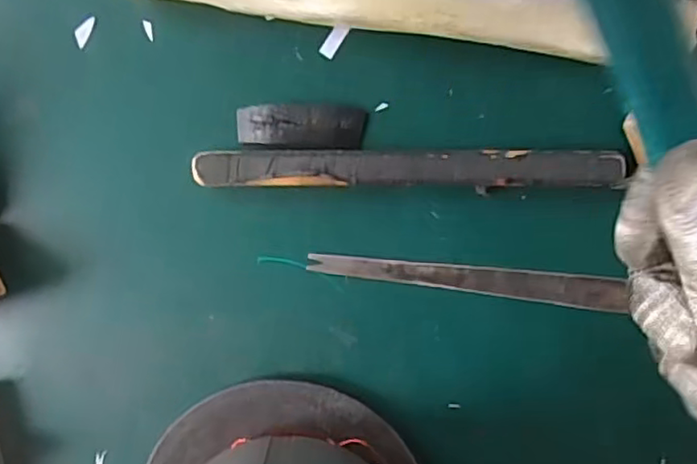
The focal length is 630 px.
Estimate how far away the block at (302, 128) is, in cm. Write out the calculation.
Opposite edges: (236, 125), (367, 125)
Physical size ≈ 8.4 cm
Size in the image = 367 - 236 = 131 px
Distance from the camera = focal length · physical size / size in the image = 630 · 8.4 / 131 = 40.4 cm
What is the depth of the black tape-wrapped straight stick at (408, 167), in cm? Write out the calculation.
Opposite edges: (189, 167), (626, 167)
Physical size ≈ 27.6 cm
Size in the image = 626 - 189 = 437 px
Distance from the camera = focal length · physical size / size in the image = 630 · 27.6 / 437 = 39.8 cm
